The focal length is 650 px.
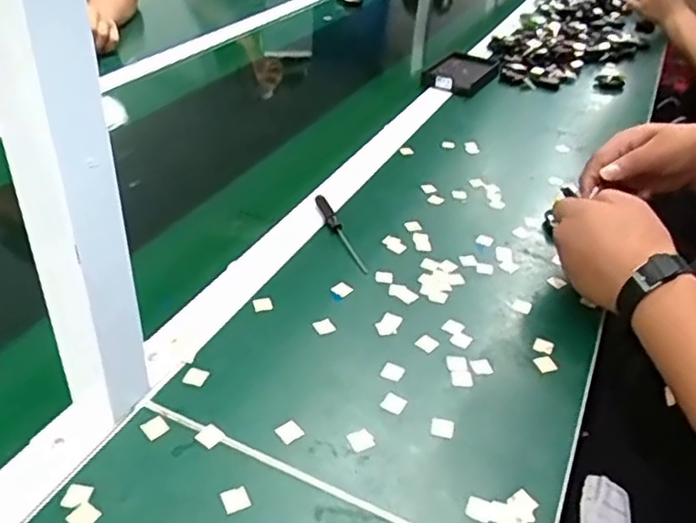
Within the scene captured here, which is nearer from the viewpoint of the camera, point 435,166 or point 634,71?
point 435,166

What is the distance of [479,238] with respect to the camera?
2.313 feet

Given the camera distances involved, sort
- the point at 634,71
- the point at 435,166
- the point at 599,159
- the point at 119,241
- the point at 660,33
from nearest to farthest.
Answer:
1. the point at 119,241
2. the point at 599,159
3. the point at 435,166
4. the point at 634,71
5. the point at 660,33

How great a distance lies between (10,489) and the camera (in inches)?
16.14

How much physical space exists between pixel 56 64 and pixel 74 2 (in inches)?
1.27

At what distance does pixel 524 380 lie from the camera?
539 mm

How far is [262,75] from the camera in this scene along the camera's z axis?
176.9cm

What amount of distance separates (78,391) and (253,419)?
0.414 feet

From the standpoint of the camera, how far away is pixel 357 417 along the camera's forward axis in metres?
0.491

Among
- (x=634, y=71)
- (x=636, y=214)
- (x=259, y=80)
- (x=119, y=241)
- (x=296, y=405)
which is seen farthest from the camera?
(x=259, y=80)

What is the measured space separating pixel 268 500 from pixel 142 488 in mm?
83

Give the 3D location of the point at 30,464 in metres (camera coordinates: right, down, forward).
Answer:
(-0.210, 0.134, 0.426)

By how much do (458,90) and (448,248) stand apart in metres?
0.441

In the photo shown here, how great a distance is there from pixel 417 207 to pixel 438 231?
2.20 inches

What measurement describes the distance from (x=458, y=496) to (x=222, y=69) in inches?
60.79

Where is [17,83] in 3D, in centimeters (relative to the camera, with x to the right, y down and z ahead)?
(-16.3, -8.8, 31.9)

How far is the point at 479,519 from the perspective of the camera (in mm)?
426

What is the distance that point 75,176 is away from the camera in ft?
1.158

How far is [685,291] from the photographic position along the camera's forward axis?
1.632 feet

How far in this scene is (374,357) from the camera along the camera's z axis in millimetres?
542

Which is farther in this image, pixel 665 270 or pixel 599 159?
pixel 599 159

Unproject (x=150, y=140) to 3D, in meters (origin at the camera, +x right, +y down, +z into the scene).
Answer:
(-0.624, -0.382, 2.037)

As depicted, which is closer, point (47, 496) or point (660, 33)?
point (47, 496)
